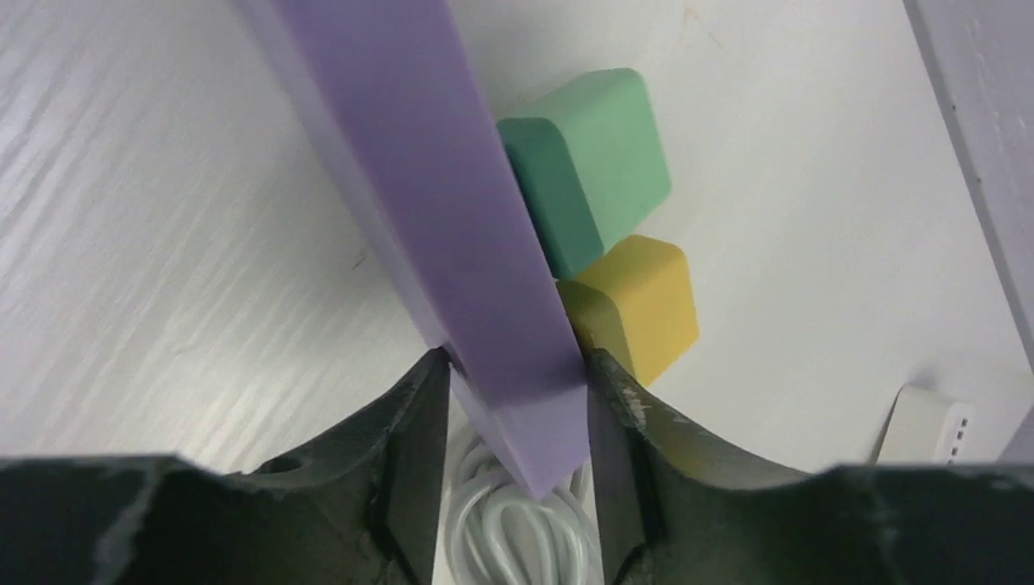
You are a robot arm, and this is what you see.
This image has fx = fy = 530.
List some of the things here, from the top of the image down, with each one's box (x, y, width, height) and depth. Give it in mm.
green block: [499, 69, 172, 210]; 131 mm
yellow block: [558, 235, 141, 150]; 152 mm
white power strip: [877, 386, 96, 78]; 353 mm
coiled white cable: [445, 435, 159, 150]; 188 mm

